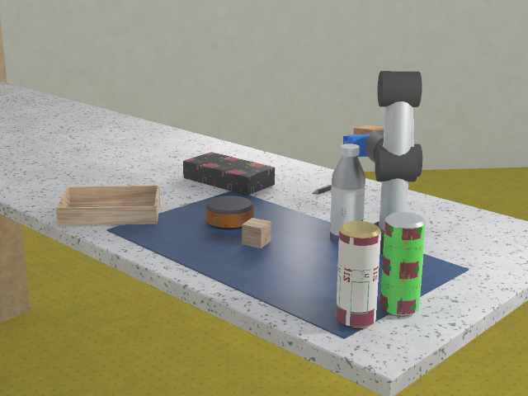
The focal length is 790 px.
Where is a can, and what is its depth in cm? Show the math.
Pixel: (402, 263)
Opposite edges: (399, 316), (406, 212)
Apparent span = √((406 - 399)² + (316 - 212)²) = 104 px
Actual span ≈ 14.0 cm
Depth = focal length · actual span / apparent span = 790 · 14.0 / 104 = 106.3 cm
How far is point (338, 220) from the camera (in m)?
1.293
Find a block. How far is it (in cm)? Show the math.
Pixel: (256, 233)
Opposite edges: (241, 232), (269, 233)
Apparent span = √((269 - 241)² + (233 - 232)²) = 28 px
Actual span ≈ 4.6 cm
Depth = focal length · actual span / apparent span = 790 · 4.6 / 28 = 129.8 cm
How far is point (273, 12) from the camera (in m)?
4.143
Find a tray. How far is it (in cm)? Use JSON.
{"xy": [106, 200], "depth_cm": 148.7}
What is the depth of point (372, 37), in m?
4.243
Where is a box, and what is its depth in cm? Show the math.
Pixel: (228, 173)
Opposite edges: (183, 162), (274, 184)
Apparent span = √((274 - 183)² + (184 - 162)²) = 94 px
Actual span ≈ 19.4 cm
Depth = focal length · actual span / apparent span = 790 · 19.4 / 94 = 163.0 cm
